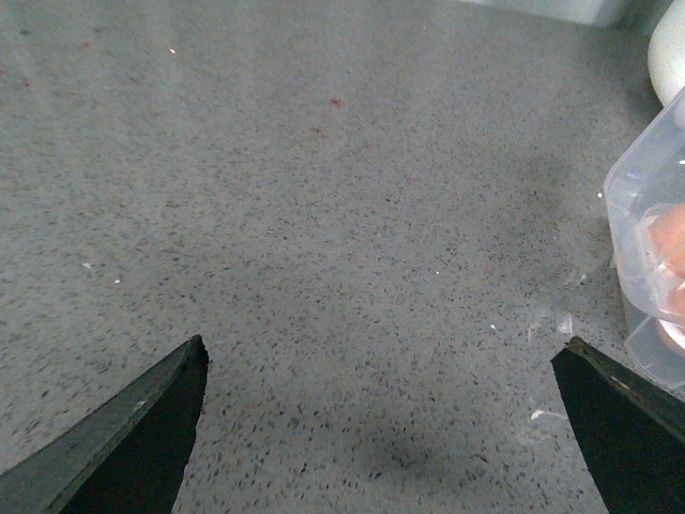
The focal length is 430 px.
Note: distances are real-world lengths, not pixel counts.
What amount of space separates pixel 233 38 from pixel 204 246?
29.0cm

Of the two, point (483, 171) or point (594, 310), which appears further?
point (483, 171)

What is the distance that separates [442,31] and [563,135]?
213 mm

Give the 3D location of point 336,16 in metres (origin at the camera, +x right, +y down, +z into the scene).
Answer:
(-0.006, -0.285, 0.490)

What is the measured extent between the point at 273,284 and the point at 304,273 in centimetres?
1.9

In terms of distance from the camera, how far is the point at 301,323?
0.22m

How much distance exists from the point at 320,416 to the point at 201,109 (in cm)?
27.2

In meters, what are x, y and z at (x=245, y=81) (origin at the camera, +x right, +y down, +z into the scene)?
(-0.087, -0.163, 0.382)

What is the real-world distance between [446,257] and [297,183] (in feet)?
0.37

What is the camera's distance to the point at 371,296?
9.34 inches

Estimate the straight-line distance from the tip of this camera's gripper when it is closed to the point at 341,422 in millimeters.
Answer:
104

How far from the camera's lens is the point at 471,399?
202 millimetres

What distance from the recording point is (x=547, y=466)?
0.18 meters

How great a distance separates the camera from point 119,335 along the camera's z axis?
213 mm

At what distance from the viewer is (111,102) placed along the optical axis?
349 mm

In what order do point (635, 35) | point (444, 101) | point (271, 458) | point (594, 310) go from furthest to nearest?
point (635, 35) → point (444, 101) → point (594, 310) → point (271, 458)

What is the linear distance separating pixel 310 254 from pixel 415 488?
0.14 meters

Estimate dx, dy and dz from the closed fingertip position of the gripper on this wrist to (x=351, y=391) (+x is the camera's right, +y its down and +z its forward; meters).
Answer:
(-0.004, 0.039, 0.100)

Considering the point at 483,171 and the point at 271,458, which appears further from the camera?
the point at 483,171

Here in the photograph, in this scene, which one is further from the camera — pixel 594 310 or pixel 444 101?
pixel 444 101

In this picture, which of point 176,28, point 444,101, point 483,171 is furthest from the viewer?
point 176,28

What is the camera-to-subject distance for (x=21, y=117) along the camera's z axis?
32.7 cm

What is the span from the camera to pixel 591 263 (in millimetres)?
262

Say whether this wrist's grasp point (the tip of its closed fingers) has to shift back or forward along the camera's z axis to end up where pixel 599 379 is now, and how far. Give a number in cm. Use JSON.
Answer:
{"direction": "back", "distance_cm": 1.7}

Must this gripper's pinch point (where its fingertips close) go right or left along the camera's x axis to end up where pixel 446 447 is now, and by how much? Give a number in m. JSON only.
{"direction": "right", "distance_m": 0.037}

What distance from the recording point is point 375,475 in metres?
0.18

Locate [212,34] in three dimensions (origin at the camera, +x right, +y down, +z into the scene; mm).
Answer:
(-135, -237, 440)
